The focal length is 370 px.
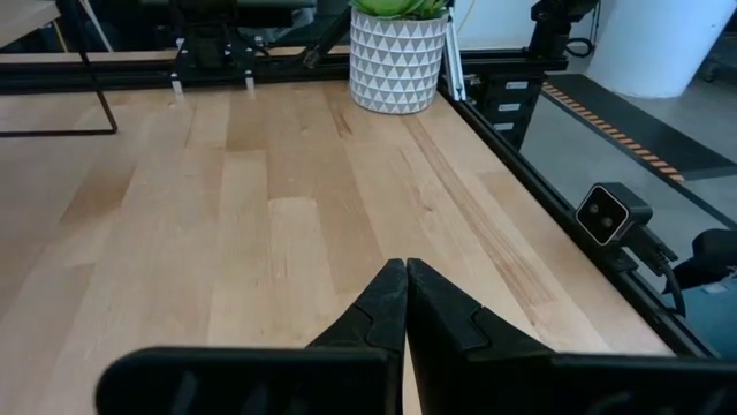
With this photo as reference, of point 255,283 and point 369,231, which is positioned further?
point 369,231

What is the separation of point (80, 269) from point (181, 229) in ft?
0.262

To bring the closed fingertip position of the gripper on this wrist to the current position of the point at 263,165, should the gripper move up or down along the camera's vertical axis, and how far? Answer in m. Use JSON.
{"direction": "up", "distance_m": 0.071}

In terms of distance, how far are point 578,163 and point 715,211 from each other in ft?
1.872

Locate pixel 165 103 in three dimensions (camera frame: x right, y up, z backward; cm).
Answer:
(-29.6, 15.5, -53.1)

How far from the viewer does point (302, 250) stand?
32.7cm

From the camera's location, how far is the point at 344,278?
0.307 m

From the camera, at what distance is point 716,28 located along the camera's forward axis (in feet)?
7.438

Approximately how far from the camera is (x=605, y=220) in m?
0.325

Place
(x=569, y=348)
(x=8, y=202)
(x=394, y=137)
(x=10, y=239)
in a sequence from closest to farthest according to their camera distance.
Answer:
1. (x=569, y=348)
2. (x=10, y=239)
3. (x=8, y=202)
4. (x=394, y=137)

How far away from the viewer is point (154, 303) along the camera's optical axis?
0.913 ft

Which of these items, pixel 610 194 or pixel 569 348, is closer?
pixel 569 348

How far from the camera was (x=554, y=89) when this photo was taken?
2.556 meters

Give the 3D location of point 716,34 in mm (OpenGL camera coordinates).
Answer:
(2142, 1101, -2303)

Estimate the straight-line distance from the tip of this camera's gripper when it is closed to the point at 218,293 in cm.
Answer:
22.5

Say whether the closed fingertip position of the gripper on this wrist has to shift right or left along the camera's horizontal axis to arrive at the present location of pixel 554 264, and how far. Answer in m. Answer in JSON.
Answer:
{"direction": "right", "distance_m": 0.152}

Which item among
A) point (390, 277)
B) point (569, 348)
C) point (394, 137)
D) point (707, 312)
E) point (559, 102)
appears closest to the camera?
point (390, 277)

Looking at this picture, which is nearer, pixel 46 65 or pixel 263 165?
pixel 263 165

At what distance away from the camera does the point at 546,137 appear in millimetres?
2019

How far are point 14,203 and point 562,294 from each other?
1.663 ft

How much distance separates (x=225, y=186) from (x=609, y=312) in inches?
14.62

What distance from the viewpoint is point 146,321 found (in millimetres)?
267

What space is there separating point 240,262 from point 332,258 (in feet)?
0.254

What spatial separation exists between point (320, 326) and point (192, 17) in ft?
1.607

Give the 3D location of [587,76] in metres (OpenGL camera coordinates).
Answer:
(1.621, 1.011, -2.779)

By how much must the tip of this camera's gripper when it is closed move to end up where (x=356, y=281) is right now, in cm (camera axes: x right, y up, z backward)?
(-2.3, -3.8, -19.5)

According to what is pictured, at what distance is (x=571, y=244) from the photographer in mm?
350
